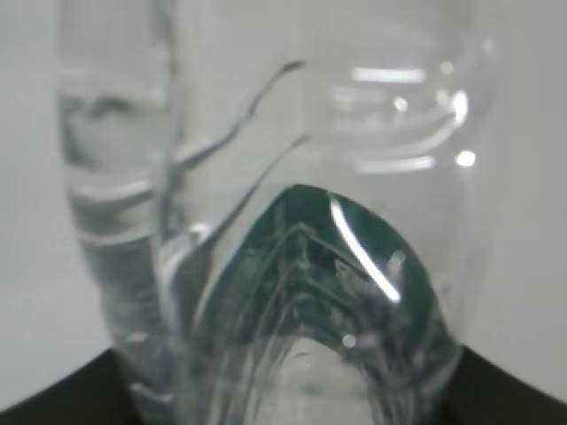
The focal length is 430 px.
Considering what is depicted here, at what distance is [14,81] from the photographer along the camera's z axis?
0.281 m

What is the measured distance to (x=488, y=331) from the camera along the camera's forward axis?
0.921 ft

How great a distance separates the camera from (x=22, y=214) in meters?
0.294

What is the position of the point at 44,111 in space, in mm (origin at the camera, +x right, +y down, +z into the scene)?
(-168, -60, 307)

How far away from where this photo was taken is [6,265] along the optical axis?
0.291 meters

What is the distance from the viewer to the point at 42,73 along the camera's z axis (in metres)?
0.303

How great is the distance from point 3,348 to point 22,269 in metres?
0.054

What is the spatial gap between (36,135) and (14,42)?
60 millimetres

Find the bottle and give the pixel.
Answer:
(266, 221)

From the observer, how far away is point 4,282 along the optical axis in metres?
0.291

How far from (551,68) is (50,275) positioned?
363mm

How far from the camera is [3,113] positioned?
27.7cm

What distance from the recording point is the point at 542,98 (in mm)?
288

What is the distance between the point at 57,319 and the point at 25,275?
1.49 inches

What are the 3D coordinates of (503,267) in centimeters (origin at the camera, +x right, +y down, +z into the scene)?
(14.2, 4.6, 28.5)
